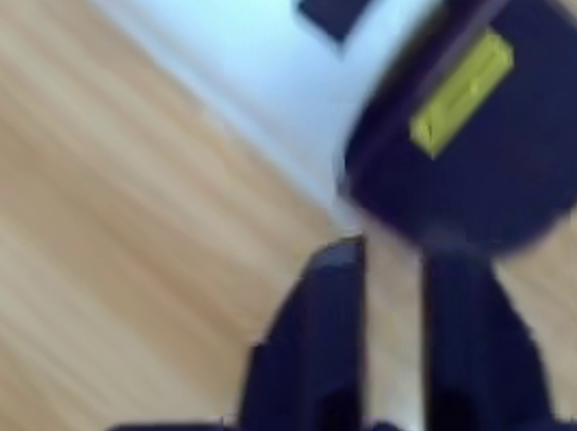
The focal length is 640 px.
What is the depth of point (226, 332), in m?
0.396
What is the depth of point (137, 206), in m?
0.401
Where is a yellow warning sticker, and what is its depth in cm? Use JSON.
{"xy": [452, 107], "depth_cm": 23.0}
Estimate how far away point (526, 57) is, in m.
0.230
